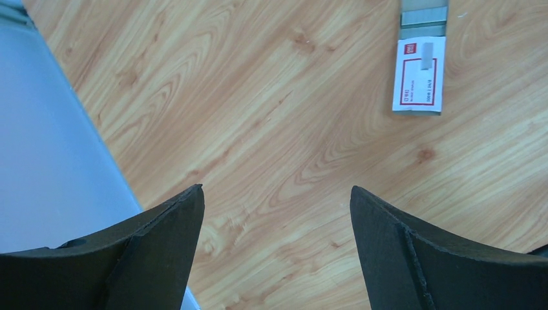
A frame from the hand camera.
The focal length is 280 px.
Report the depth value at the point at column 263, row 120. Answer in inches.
The camera is 12.8 inches from the point at column 263, row 120.
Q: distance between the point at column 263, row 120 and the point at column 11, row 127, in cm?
I get 37.2 centimeters.
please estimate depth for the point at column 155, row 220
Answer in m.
It's roughly 0.093 meters from the lens.
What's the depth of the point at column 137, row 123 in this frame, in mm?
Approximately 400 millimeters.
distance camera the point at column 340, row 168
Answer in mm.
295 millimeters.
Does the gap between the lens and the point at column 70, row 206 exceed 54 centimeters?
No.
